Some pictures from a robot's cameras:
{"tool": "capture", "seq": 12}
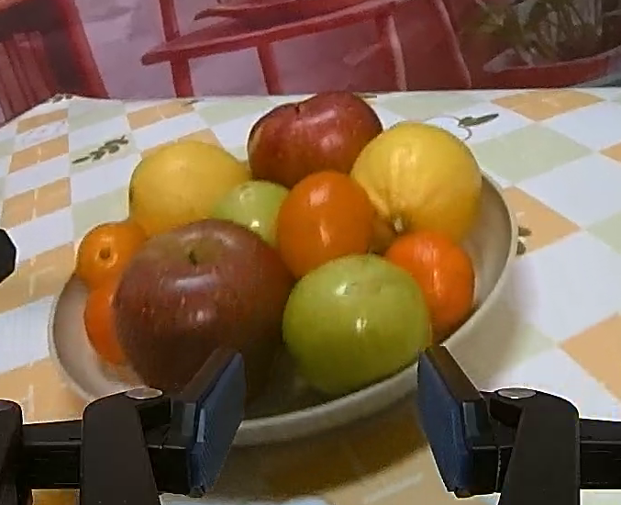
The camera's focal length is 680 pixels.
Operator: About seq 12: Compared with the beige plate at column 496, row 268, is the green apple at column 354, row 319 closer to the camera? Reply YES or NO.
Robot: YES
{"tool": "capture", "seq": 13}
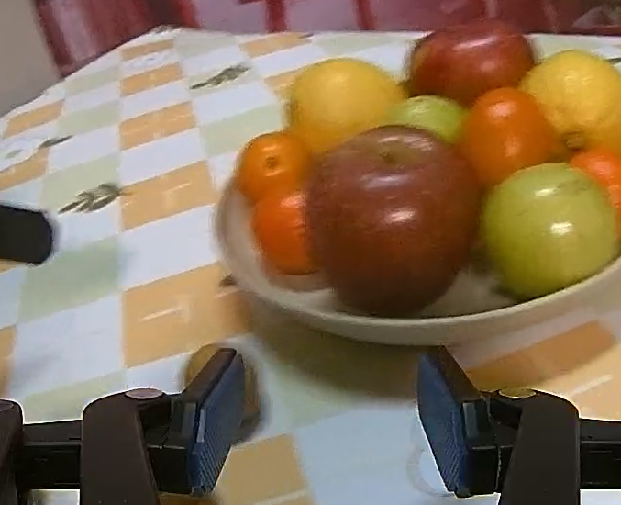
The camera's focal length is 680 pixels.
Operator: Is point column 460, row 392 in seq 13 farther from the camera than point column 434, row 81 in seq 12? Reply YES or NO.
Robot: NO
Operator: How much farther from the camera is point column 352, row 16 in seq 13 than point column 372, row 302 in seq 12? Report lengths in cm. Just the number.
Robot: 72.9
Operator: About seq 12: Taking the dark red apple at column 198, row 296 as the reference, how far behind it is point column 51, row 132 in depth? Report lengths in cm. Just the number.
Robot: 37.7
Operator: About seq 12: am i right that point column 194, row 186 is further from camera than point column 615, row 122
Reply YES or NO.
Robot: NO
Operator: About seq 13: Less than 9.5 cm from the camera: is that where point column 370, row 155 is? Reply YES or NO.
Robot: NO
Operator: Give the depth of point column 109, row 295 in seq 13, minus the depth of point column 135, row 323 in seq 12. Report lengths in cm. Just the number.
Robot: 9.1
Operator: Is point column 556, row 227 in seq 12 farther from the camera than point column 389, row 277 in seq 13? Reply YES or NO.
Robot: YES
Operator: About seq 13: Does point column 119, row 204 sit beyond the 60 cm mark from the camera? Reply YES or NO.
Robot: NO
